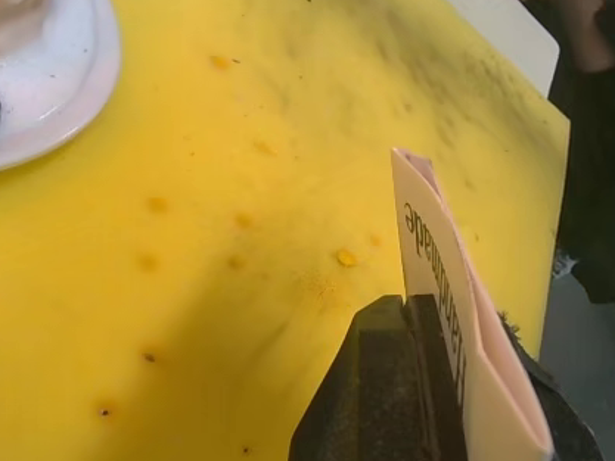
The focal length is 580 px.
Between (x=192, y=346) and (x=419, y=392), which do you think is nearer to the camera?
(x=419, y=392)

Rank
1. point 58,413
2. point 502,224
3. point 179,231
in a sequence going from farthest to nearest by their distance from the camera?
point 502,224 → point 179,231 → point 58,413

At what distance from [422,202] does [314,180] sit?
0.318 ft

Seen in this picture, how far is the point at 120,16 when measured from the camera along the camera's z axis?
176 mm

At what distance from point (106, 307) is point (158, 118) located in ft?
0.198

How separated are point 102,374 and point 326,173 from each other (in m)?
0.100

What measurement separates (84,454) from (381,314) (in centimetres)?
5.9

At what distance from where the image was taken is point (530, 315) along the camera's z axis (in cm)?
21.3

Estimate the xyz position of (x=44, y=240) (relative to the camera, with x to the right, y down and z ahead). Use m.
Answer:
(-0.053, 0.002, 0.124)

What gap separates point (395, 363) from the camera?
6.9 cm

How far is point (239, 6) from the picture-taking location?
215mm

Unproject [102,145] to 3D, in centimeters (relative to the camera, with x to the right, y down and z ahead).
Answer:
(-4.8, -2.0, 14.7)

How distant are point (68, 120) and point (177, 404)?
0.065 metres

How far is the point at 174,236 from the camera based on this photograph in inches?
5.58

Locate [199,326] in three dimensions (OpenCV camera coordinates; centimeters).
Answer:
(-2.3, 2.1, 13.1)

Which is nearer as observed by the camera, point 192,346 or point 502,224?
point 192,346

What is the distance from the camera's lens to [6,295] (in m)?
0.113

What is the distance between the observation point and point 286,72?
20.9cm

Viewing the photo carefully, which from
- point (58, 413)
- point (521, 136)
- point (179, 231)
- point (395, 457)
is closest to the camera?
point (395, 457)

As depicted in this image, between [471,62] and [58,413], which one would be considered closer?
[58,413]

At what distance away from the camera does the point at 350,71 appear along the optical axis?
236 millimetres

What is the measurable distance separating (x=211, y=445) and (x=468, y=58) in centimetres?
27.0

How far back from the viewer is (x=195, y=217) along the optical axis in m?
0.149
